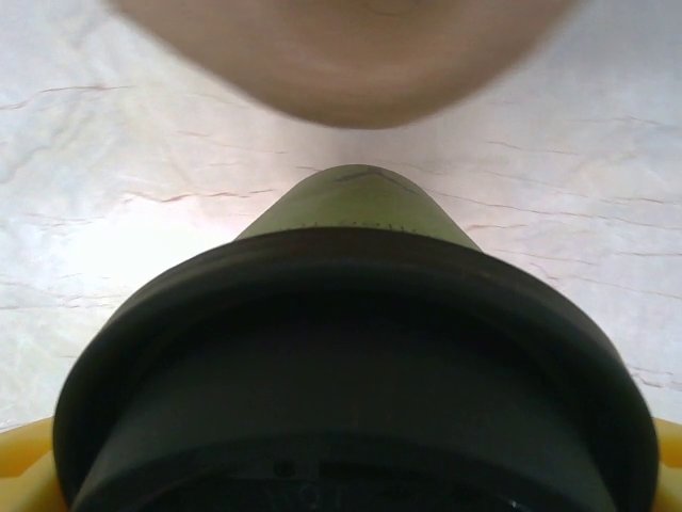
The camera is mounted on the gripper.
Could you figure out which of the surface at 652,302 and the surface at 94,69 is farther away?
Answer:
the surface at 652,302
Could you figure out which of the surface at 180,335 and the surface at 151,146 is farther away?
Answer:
the surface at 151,146
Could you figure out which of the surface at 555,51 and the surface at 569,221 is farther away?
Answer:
the surface at 569,221
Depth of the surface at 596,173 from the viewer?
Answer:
about 18.2 cm
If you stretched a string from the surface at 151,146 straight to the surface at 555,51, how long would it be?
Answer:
about 17.2 cm
